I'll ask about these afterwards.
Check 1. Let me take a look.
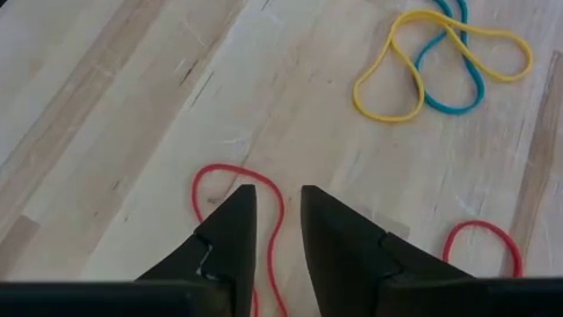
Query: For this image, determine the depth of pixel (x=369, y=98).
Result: 8.4 inches
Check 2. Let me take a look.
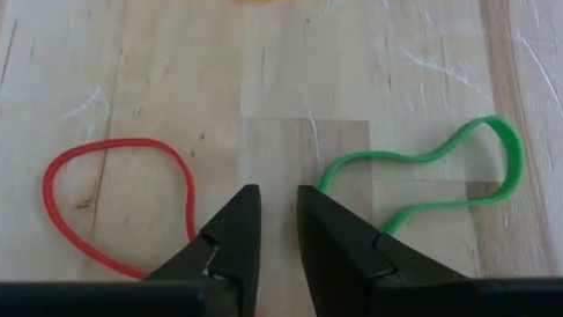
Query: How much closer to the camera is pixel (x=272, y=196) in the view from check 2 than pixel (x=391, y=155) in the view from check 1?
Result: 3.2 inches
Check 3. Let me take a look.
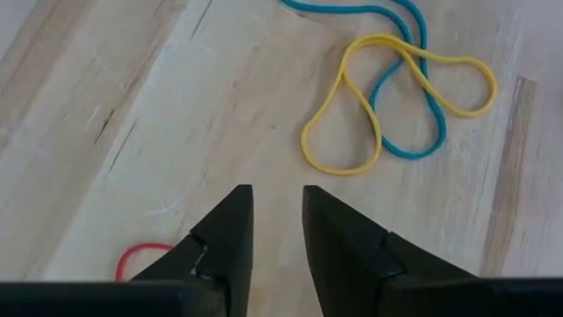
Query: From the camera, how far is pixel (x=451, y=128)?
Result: 7.6 inches
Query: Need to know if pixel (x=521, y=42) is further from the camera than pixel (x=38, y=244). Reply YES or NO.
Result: YES
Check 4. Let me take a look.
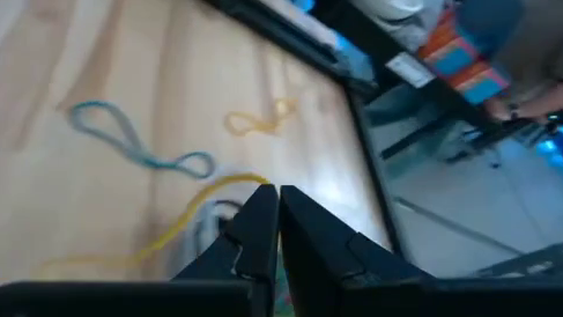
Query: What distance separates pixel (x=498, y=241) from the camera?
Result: 125.5 inches
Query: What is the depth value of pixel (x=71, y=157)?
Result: 10.8 inches
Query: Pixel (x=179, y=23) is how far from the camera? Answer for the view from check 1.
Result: 8.7 inches
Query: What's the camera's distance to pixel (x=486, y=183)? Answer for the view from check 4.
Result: 142.4 inches
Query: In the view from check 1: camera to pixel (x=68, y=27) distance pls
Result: 8.5 inches
